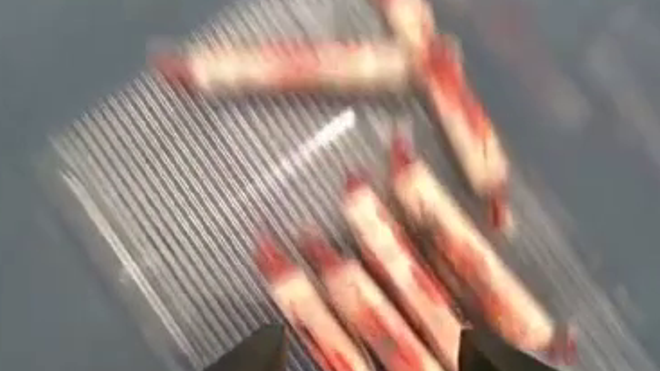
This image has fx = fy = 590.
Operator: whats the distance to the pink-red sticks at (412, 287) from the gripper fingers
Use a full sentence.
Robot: From the fingertips, the distance to the pink-red sticks at (412, 287) comes to 0.067 m.
